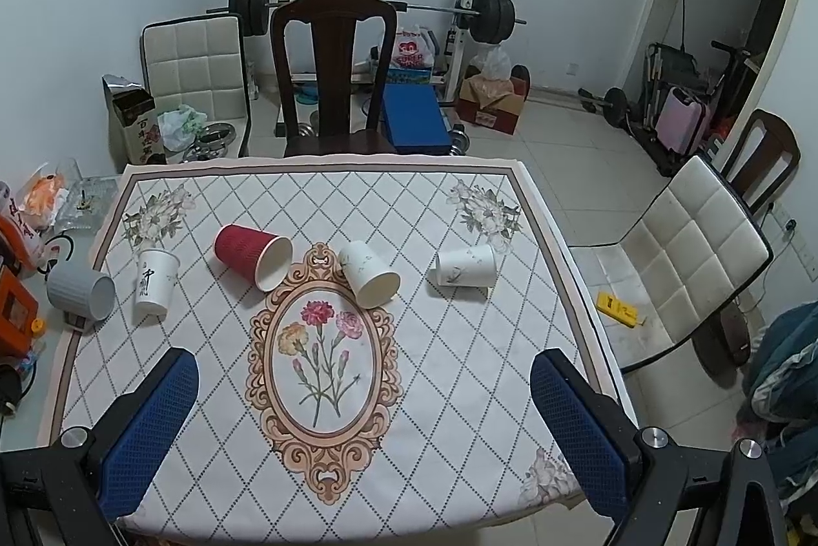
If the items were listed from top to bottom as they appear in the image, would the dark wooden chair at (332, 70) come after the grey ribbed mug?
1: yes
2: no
2
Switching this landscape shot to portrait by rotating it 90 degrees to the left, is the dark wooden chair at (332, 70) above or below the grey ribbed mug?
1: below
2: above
2
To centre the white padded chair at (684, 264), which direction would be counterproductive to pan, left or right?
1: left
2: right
1
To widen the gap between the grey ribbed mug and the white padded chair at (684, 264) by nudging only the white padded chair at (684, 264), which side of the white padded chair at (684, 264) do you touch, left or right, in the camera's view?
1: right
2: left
2
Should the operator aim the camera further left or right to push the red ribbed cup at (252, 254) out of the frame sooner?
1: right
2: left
1
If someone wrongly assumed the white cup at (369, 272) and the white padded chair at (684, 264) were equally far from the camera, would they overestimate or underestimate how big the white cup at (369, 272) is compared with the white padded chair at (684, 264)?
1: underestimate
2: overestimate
2
